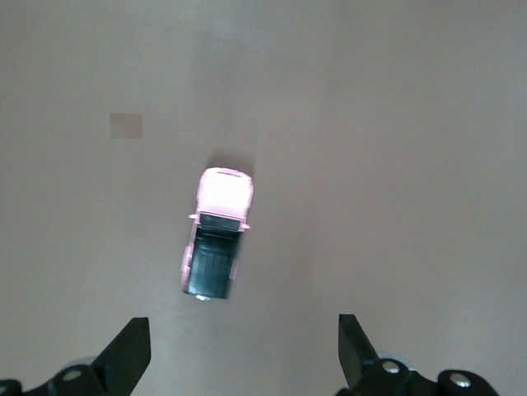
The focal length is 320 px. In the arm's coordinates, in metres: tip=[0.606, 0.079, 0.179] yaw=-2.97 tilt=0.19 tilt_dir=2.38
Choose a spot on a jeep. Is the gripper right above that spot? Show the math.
Jeep: at (216, 236)
Spot straight below the gripper: (237, 231)
Error right in the image ≈ -0.021 m
Error up in the image ≈ -0.003 m
Image right, in the arm's axes = (cos(yaw), sin(yaw)) = (cos(-2.97), sin(-2.97)) = (-0.985, -0.171)
Image up, in the arm's axes = (-sin(yaw), cos(yaw)) = (0.171, -0.985)
Move = error right × image right + error up × image up = -0.021 × (-0.985, -0.171) + (-0.003) × (0.171, -0.985) = (0.020, 0.007) m
Target = tip + move = (0.606, 0.079) + (0.020, 0.007) = (0.626, 0.086) m
Length of the move = √(0.020² + 0.007²) = 0.021 m
Lined up (within 0.02 m)? 0.021 ≥ 0.02, so no
